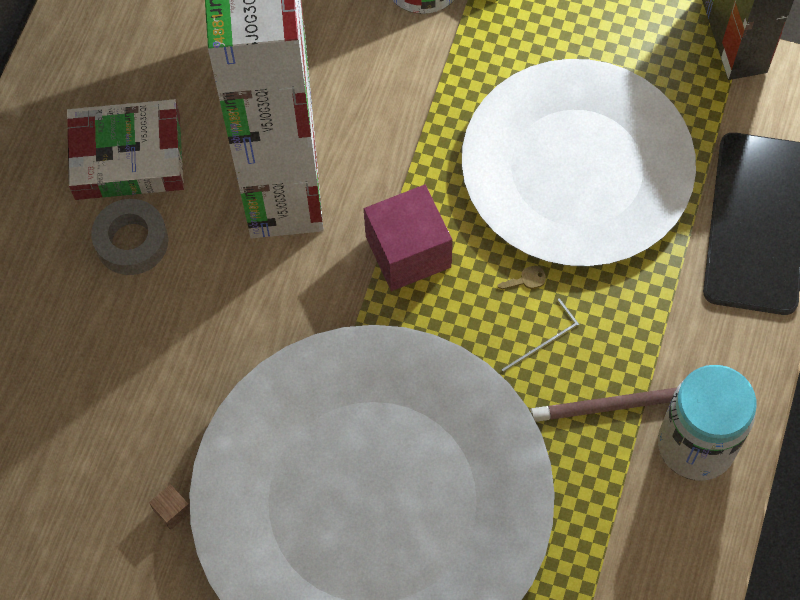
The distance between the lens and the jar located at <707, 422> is 4 ft.
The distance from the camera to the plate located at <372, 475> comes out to 4 ft.
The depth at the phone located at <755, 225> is 4 ft.
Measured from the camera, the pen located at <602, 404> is 4 ft away.
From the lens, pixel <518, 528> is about 4 ft away.
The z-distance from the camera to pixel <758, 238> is 4 ft.
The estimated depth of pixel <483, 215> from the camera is 4 ft.
